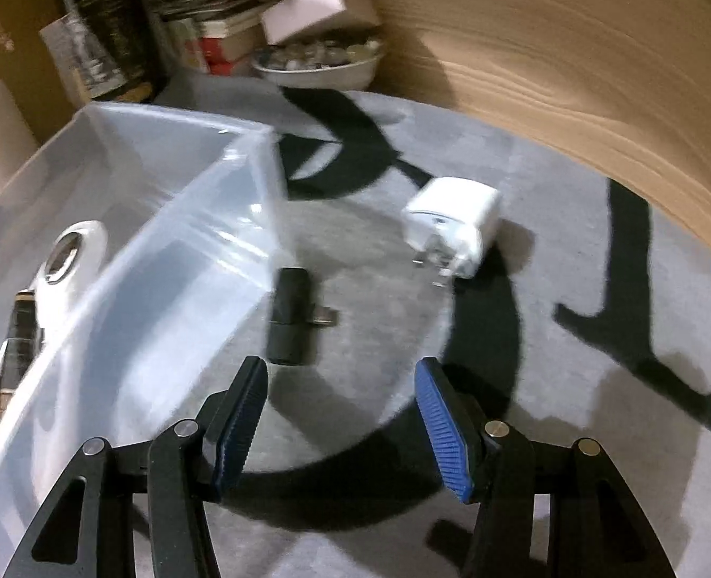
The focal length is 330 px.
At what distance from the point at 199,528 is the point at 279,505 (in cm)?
6.6

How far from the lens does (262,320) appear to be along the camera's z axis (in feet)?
0.464

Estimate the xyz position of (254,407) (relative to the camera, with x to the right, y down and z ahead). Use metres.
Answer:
(-0.032, 0.038, 0.097)

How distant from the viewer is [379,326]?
5.54 inches

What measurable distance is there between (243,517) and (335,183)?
17.5 centimetres

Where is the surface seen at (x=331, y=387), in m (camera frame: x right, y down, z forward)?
(-0.010, 0.039, 0.127)

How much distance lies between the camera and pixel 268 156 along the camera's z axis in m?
0.096

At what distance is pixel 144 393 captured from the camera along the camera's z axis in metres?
0.121

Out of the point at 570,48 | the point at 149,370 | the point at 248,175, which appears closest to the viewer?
the point at 248,175

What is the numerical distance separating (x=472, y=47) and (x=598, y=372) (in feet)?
0.849

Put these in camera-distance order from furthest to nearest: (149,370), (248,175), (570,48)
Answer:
(570,48) > (149,370) > (248,175)

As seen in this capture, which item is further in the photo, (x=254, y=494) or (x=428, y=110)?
(x=428, y=110)

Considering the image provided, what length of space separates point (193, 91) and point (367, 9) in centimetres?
16.7

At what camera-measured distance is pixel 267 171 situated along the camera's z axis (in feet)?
0.329

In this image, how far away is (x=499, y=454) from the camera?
0.067 metres

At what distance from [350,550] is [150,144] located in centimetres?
19.5

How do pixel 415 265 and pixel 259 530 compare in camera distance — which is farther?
pixel 415 265

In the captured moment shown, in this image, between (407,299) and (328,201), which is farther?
(328,201)

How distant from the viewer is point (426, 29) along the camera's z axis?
21.4 centimetres

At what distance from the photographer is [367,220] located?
17.1 centimetres

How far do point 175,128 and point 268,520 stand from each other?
155 mm

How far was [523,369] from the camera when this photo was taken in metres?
0.128

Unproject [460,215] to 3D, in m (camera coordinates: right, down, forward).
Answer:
(0.044, -0.031, 0.130)
